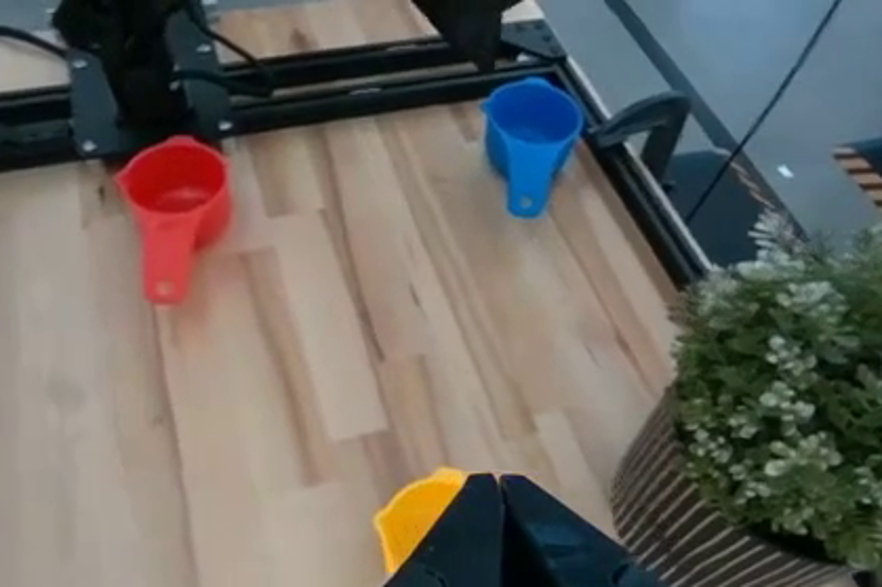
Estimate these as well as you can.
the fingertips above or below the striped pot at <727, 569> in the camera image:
above
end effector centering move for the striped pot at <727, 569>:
14 cm right and 16 cm down
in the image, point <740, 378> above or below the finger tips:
above
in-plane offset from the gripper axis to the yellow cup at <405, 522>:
3 cm left and 16 cm down
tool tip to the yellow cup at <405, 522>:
30 cm
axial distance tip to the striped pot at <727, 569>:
20 cm
